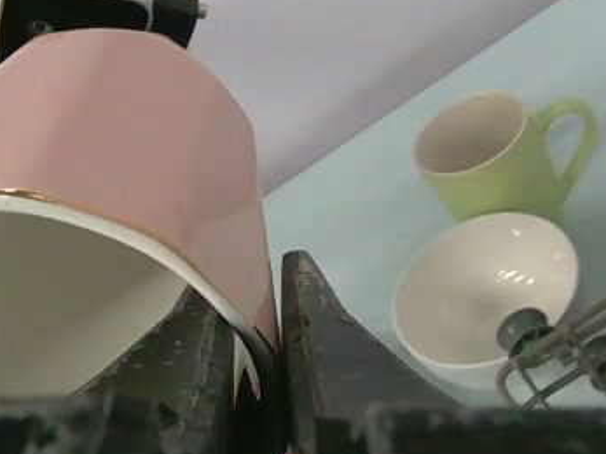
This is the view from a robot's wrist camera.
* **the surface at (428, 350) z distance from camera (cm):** 48.9
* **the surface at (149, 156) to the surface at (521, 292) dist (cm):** 43.0
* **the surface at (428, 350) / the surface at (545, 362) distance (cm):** 8.5
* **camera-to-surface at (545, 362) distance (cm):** 42.2
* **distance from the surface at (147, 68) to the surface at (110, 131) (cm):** 3.1
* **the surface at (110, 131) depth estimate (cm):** 12.7
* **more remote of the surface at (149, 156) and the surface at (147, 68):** surface at (147, 68)
